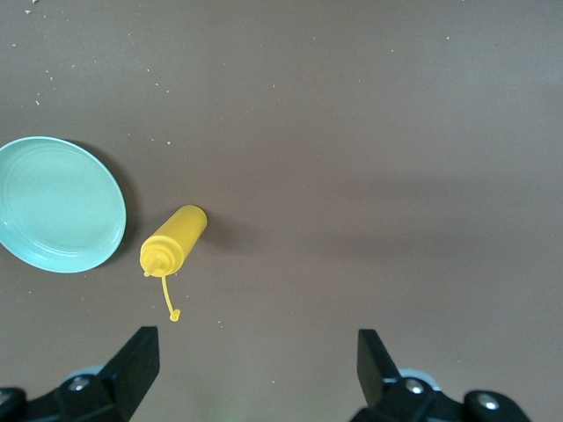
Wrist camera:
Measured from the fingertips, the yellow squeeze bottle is 23.2 centimetres away.
